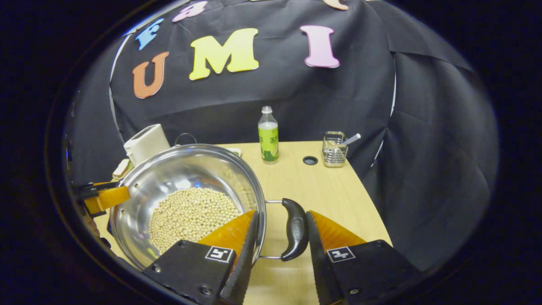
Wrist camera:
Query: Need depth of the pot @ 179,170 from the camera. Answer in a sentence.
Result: The distance between the lens and the pot @ 179,170 is 25.9 centimetres.
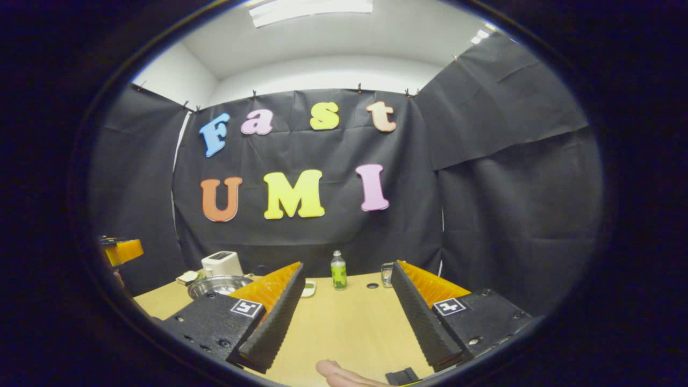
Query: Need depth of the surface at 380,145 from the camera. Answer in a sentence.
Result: The distance between the lens and the surface at 380,145 is 108.0 centimetres.
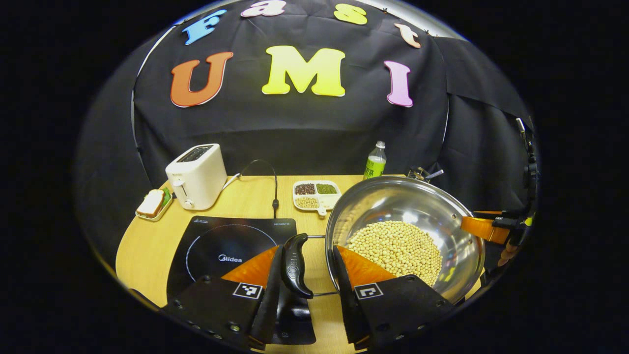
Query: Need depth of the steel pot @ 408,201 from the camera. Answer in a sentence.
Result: The distance between the lens and the steel pot @ 408,201 is 22.8 centimetres.
